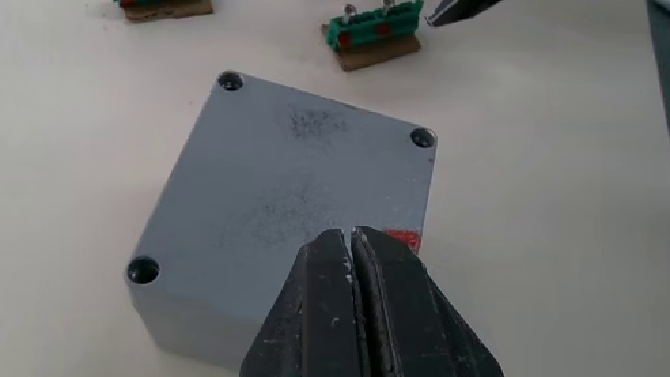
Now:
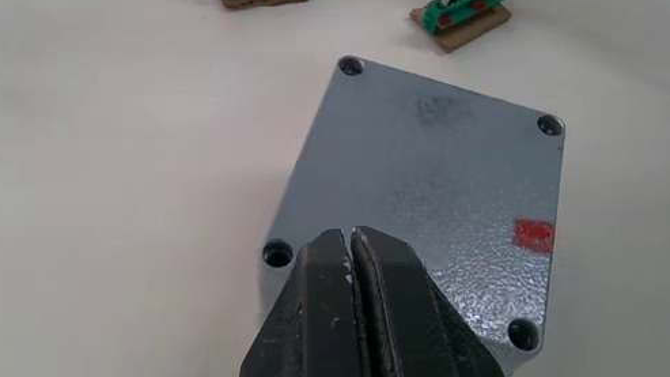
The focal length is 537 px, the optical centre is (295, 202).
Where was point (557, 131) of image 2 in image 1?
[430, 143]
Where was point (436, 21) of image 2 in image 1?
[336, 38]
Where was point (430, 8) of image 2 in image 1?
[332, 26]
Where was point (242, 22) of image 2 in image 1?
[146, 33]
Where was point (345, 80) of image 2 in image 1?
[224, 95]
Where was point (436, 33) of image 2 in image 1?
[337, 51]
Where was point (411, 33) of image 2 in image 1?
[313, 50]
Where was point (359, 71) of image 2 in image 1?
[239, 86]
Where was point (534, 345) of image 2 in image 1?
hidden
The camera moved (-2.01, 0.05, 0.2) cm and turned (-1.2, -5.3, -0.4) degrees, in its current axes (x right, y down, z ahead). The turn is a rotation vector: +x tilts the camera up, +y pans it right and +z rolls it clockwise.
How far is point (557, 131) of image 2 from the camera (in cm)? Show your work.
Same point in image 1: (430, 143)
Lens distortion: small
Corrected for the turn = (430, 143) rotated by (1.2, 5.3, 0.4) degrees = (485, 131)
Parallax in x = 485 - 557 = -72 px
Pixels from centre = 485 - 295 = 190 px
Depth = (focal length * move right - pixels from centre * move ahead) / parallax = (537 * (-2.01) - 190 * 0.2) / (-72) = (-1079.37 - 38) / (-72) = -1117.37 / (-72) = 15.5 cm
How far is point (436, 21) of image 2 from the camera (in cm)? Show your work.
Same point in image 1: (336, 38)
Lens distortion: small
Corrected for the turn = (336, 38) rotated by (1.2, 5.3, 0.4) degrees = (388, 24)
Parallax in x = 388 - 436 = -48 px
Pixels from centre = 388 - 295 = 93 px
Depth = (focal length * move right - pixels from centre * move ahead) / parallax = (537 * (-2.01) - 93 * 0.2) / (-48) = (-1079.37 - 18.6) / (-48) = -1097.97 / (-48) = 22.9 cm
